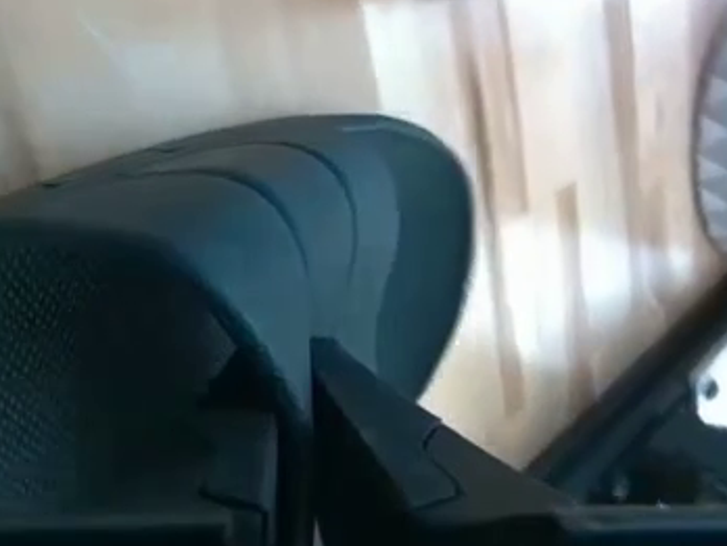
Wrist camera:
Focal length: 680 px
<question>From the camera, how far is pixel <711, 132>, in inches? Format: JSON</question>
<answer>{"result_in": 13}</answer>
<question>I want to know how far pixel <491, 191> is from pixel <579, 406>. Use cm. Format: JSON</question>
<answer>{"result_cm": 11}</answer>
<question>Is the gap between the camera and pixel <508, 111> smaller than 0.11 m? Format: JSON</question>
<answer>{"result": false}</answer>
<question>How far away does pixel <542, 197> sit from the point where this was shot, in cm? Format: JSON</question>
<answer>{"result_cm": 25}</answer>
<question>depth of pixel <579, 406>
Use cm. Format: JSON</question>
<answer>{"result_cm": 30}</answer>
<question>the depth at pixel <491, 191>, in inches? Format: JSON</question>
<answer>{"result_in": 9}</answer>
